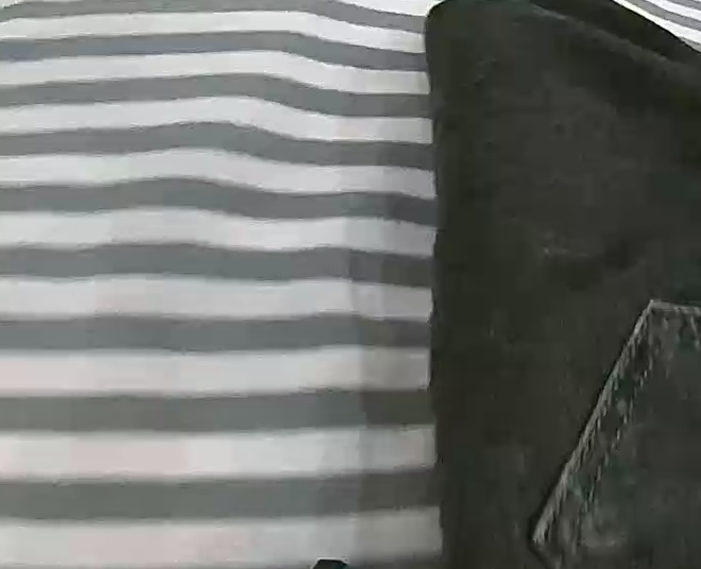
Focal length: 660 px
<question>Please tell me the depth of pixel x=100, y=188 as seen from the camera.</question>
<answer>Somewhere near 13.7 cm.</answer>
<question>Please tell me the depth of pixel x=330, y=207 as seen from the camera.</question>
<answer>Somewhere near 14.4 cm.</answer>
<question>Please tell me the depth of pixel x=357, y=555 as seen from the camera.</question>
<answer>Somewhere near 10.8 cm.</answer>
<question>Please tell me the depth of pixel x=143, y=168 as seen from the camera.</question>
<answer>Somewhere near 14.2 cm.</answer>
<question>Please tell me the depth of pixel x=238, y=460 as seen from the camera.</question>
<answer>Somewhere near 11.3 cm.</answer>
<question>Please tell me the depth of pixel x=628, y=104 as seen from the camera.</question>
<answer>Somewhere near 14.7 cm.</answer>
